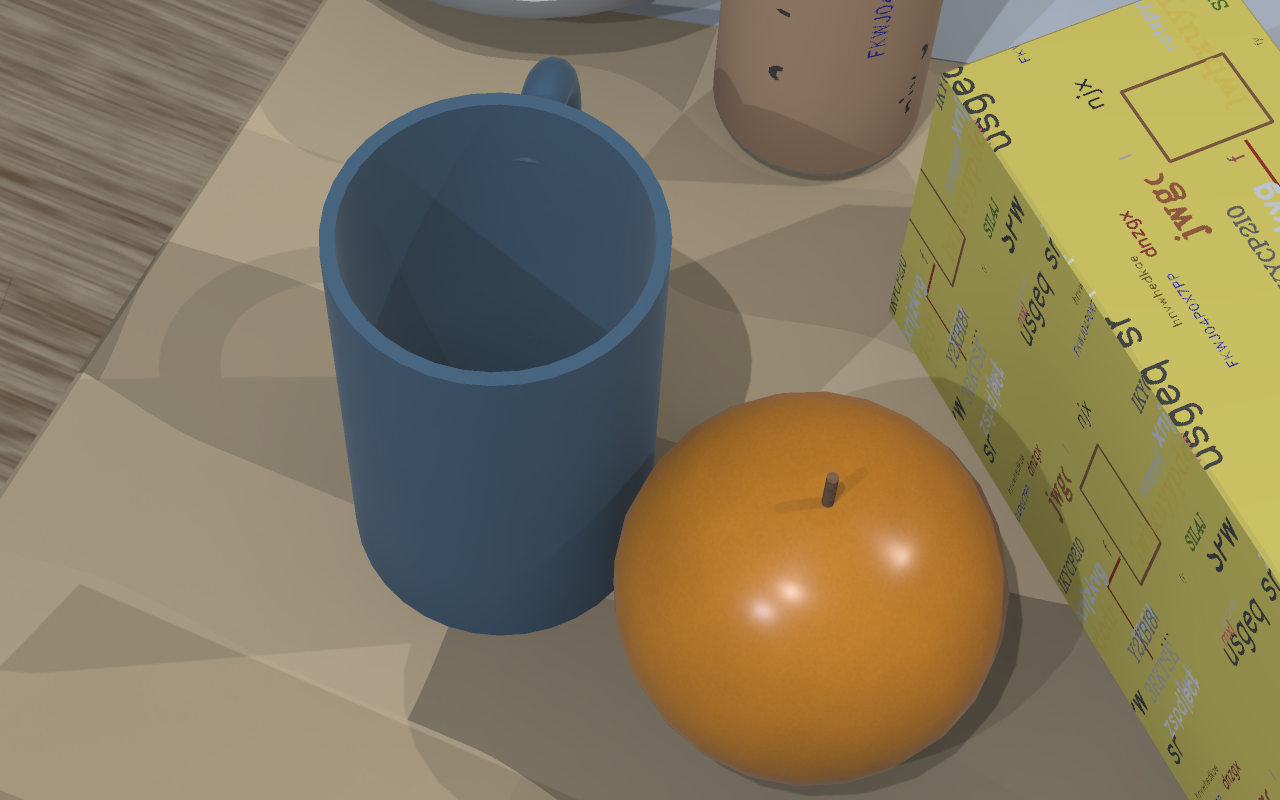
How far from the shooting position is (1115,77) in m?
0.527

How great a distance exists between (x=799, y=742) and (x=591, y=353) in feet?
0.301

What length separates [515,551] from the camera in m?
0.526

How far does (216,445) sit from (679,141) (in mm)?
142

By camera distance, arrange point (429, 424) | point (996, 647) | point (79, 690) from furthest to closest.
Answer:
1. point (79, 690)
2. point (996, 647)
3. point (429, 424)

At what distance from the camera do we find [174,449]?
0.582 m

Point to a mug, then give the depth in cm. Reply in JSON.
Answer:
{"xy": [497, 287], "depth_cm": 55.7}

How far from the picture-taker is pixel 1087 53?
1.737 ft

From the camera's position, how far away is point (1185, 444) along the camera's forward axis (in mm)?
484

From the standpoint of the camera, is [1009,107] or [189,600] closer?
[1009,107]

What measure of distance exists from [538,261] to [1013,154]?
0.348 ft

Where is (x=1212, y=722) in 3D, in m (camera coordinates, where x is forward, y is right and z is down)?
(0.520, 0.119, 0.067)

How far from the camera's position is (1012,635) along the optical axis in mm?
566

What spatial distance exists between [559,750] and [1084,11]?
0.819 ft

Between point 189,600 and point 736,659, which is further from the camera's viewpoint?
point 189,600

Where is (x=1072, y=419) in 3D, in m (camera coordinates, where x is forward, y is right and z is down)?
(0.529, 0.092, 0.004)

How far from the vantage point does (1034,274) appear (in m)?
0.520

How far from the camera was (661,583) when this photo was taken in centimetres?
50.1
